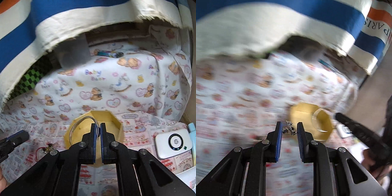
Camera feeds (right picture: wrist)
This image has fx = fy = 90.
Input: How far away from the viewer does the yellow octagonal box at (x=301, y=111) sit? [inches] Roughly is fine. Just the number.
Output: 11
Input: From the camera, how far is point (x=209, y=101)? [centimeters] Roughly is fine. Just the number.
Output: 16
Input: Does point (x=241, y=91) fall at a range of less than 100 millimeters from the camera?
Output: no
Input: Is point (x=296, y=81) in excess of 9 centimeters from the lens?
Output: yes
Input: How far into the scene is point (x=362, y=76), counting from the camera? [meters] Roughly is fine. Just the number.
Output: 0.33
